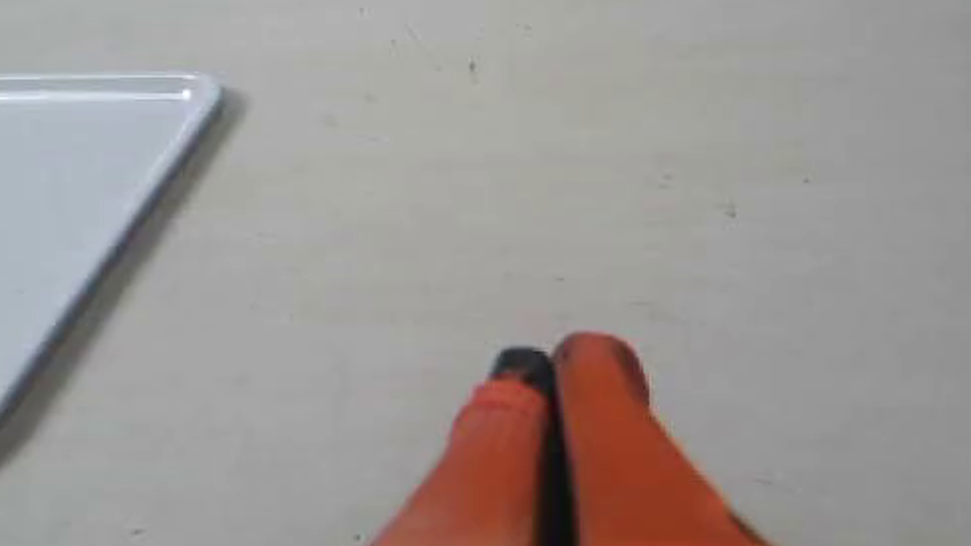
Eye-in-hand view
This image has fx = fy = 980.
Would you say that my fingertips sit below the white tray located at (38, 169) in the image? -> Yes.
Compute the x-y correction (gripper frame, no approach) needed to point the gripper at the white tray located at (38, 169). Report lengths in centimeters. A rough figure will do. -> It's 24 cm to the left and 10 cm down.
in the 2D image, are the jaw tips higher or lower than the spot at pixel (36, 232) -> In the 2D image, the jaw tips appear lower than the spot at pixel (36, 232).
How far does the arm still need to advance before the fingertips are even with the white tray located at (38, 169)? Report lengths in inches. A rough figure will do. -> 14 in ahead.
